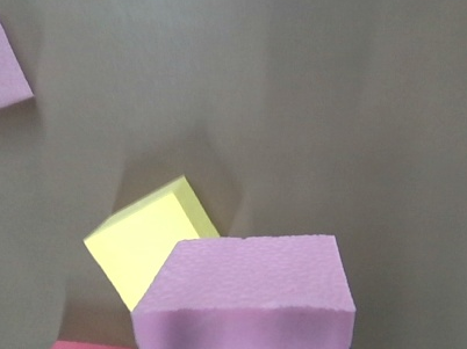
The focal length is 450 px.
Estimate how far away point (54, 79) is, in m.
0.304
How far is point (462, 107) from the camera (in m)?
0.333
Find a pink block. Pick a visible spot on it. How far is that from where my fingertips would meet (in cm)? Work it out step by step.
Where the fingertips would meet: pixel (251, 347), depth ≈ 16.4 cm
Pink block: pixel (244, 320), depth ≈ 12.1 cm
Ahead = object depth − fingertip depth = 12.1 − 16.4 = -4.3 cm
Right of the fingertips ≈ 0.1 cm
Down from the fingertips ≈ -2.3 cm
Total distance = √(ahead² + right² + down²) = √((-4.3)² + 0.1² + (-2.3)²) = 4.9 cm
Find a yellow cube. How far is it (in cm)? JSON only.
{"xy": [133, 245], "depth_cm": 26.9}
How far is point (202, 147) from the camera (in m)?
0.322
